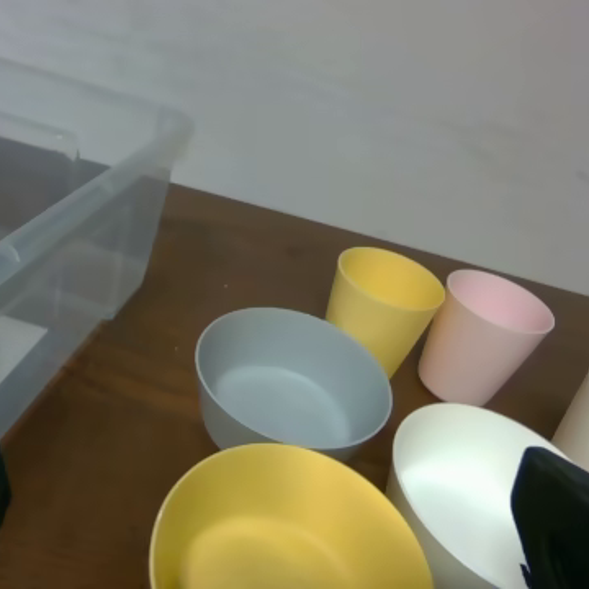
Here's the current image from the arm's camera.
**From the camera's viewpoint, should the yellow cup at 375,310 be moved left or right to close the sideways gap to the pink cup at 491,324?**
right

**If you tore the picture into two strips with a vertical tear separating the yellow cup at 375,310 from the pink cup at 491,324, which strip would the pink cup at 491,324 be on, the left or right strip?**
right

